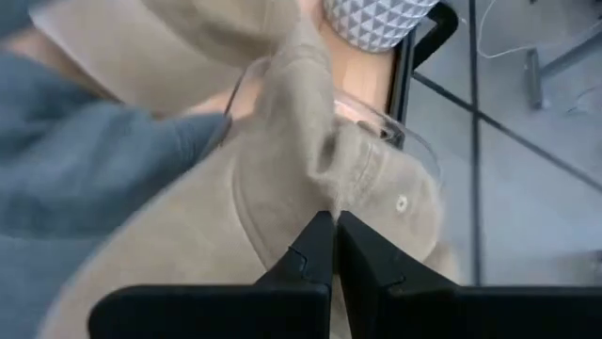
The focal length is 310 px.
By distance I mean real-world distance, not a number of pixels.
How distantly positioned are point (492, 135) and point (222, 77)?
7.097 ft

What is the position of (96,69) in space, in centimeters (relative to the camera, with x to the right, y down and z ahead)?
(-15.7, -7.8, 22.7)

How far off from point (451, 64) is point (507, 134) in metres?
0.61

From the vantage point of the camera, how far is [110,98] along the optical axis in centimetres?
24.5

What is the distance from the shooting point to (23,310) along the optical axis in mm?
181

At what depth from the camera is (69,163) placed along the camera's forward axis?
20.1cm

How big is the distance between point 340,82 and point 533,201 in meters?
2.10

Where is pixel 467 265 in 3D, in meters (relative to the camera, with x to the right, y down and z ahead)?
(0.822, 0.468, 1.494)

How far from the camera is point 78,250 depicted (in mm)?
202

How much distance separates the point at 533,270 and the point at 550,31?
2.62 metres

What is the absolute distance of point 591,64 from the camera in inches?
118.75

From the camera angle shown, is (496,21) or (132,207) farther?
(496,21)

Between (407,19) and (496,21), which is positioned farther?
(496,21)

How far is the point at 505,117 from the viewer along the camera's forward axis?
212.7 centimetres

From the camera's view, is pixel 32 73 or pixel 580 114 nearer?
pixel 32 73

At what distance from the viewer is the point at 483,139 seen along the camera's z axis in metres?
1.93

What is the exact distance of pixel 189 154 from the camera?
240mm
